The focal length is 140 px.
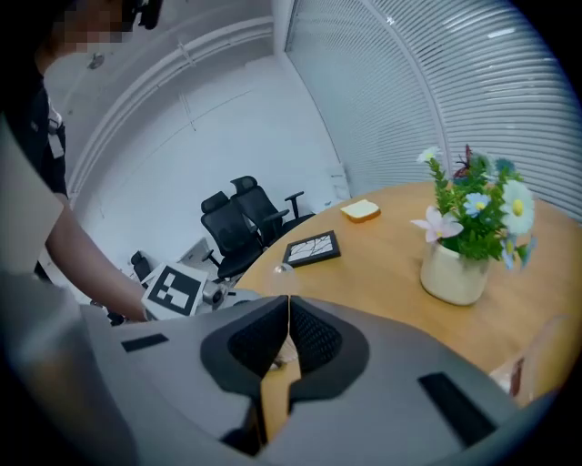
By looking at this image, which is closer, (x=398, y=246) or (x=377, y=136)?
(x=398, y=246)

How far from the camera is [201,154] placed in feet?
4.597

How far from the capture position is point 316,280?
275mm

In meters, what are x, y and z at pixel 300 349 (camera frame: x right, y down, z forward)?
(0.006, 0.086, 0.080)

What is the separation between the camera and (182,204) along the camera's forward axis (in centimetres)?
153.8

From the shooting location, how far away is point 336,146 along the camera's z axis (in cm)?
133.3

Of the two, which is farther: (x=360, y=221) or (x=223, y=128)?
(x=223, y=128)

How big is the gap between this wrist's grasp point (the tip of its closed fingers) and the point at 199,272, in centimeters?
13.6

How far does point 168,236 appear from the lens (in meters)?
1.623

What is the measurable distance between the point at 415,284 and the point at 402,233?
0.500 feet

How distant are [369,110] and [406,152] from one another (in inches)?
14.95

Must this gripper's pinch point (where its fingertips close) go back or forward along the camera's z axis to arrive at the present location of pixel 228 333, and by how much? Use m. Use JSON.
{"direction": "back", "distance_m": 0.056}

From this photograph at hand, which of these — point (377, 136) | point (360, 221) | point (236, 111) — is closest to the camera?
point (360, 221)

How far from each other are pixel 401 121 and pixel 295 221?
1.273m

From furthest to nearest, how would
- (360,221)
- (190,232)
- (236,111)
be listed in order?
(190,232), (236,111), (360,221)

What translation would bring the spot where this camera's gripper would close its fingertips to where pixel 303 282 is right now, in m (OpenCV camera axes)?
(0.032, 0.062, 0.180)

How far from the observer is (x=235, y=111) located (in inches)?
51.10

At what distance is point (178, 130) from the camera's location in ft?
4.117

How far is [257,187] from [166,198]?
4.315 feet

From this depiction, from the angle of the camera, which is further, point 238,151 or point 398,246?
point 238,151

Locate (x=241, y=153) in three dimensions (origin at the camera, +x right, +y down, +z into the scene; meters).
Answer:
(-0.599, -0.905, 1.468)

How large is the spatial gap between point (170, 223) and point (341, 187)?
7.705 feet

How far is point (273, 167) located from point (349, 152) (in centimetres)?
87.2

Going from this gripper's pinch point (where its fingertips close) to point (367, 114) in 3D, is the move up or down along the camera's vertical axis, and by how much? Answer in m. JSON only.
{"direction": "up", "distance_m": 0.836}

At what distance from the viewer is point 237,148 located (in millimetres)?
1445

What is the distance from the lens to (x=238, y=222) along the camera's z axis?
1.574m

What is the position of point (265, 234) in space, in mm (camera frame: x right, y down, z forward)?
(-249, 49, 1314)
